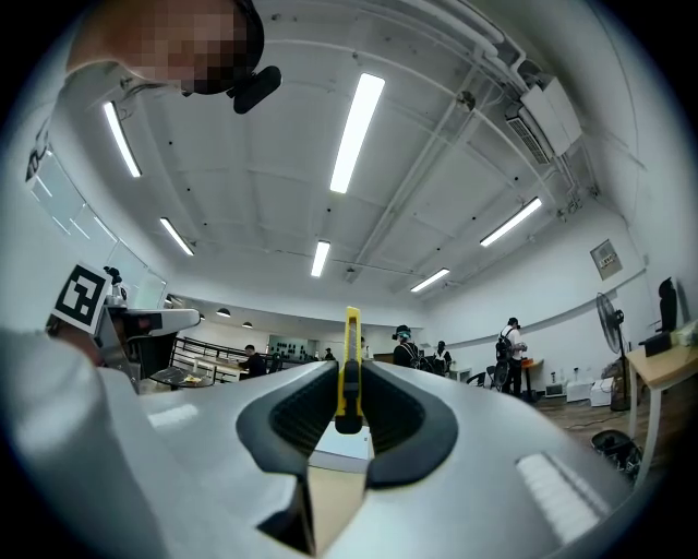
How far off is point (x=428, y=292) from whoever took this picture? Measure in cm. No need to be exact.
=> Somewhere near 525 cm.
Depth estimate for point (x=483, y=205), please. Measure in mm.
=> It's about 2362 mm away.
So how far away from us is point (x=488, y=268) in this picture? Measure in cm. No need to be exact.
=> About 352 cm from the camera.
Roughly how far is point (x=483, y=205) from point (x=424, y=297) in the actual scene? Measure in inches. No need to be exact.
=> Around 148 in, point to point.
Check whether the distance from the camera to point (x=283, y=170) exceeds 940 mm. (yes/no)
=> yes
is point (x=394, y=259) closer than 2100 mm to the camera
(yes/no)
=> no
